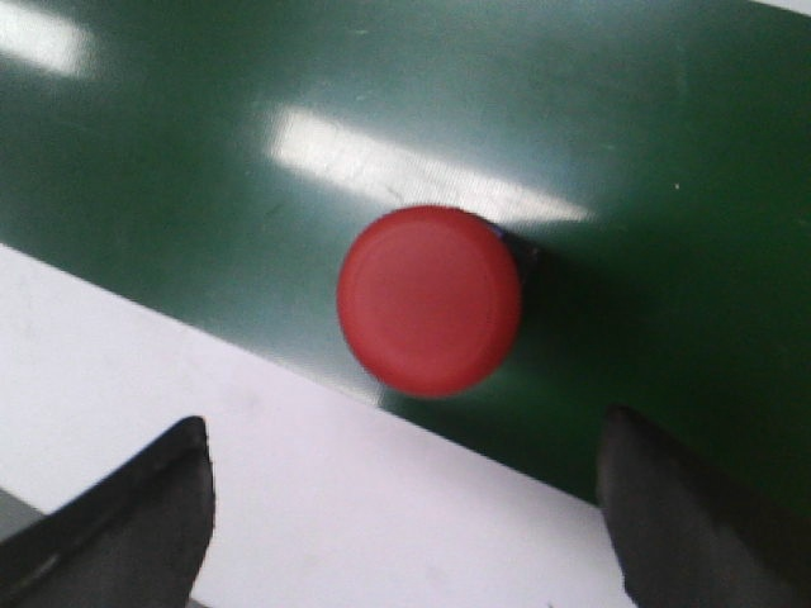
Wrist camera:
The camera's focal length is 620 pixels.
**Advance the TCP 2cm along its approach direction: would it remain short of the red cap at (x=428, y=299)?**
No

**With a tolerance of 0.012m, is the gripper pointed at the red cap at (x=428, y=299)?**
No

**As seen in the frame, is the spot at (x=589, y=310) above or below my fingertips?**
Above

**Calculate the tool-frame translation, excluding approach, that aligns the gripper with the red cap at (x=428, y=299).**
0.2cm right / 3.0cm up

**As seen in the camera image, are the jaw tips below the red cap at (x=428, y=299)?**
Yes

